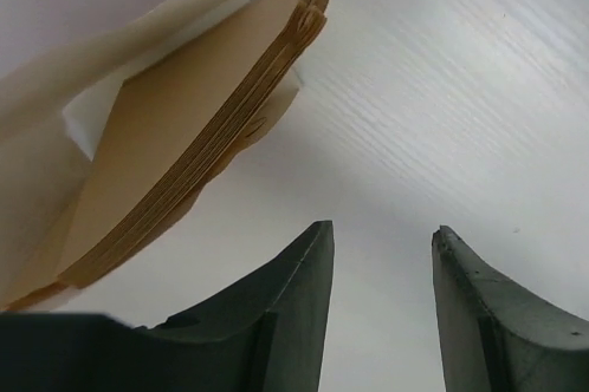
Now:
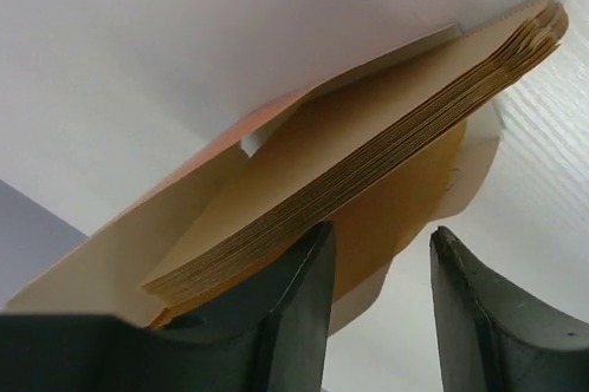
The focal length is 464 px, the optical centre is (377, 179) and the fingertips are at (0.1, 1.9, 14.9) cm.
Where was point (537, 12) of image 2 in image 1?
out of view
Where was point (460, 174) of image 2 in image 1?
[264, 120]
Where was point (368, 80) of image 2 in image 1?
[179, 55]
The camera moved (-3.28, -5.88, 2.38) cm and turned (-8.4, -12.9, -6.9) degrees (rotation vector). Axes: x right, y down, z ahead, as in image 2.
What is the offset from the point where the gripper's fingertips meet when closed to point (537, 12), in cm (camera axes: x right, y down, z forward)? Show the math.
In image 1: out of view, so can't triangulate
Depth ≈ 15.4 cm
Right of the camera = (x - centre x) × depth / focal length = (537 - 377) × 15.4 / 464 = 5.3 cm
Down from the camera = (y - centre y) × depth / focal length = (12 - 179) × 15.4 / 464 = -5.5 cm
Offset = (right, down, depth) - fingertips = (5.3, -5.5, 15.4) - (0.1, 1.9, 14.9) = (5.2, -7.4, 0.5) cm
Would closing now pinch that exact spot? no
